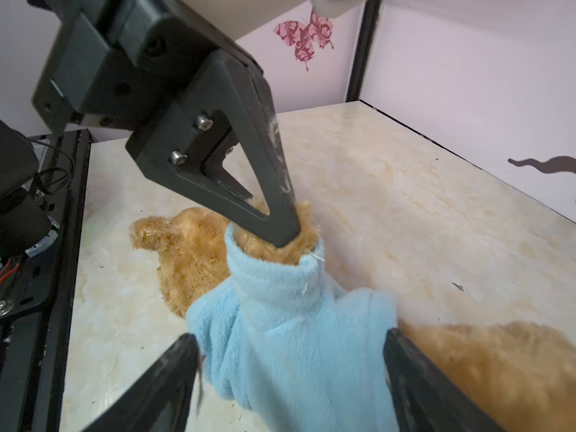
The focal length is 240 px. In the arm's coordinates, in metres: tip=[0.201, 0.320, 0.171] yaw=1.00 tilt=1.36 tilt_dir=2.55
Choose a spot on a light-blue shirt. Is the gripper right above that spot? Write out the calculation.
Light-blue shirt: at (291, 337)
Spot straight below the gripper: below the picture
Gap right in the picture ≈ 0.003 m
Gap up in the picture ≈ 0.012 m
Picture right, in the arm's axes = (cos(yaw), sin(yaw)) = (cos(1.00), sin(1.00)) = (0.540, 0.841)
Picture up, in the arm's axes = (-sin(yaw), cos(yaw)) = (-0.841, 0.540)
Move = gap right · picture right + gap up · picture up = 0.003 · (0.540, 0.841) + 0.012 · (-0.841, 0.540) = (-0.008, 0.009) m
Target = tip + move = (0.201, 0.320) + (-0.008, 0.009) = (0.193, 0.329) m
Distance to move = √((-0.008)² + 0.009²) = 0.012 m
Lined up (within 0.02 m)? 0.012 < 0.02, so yes
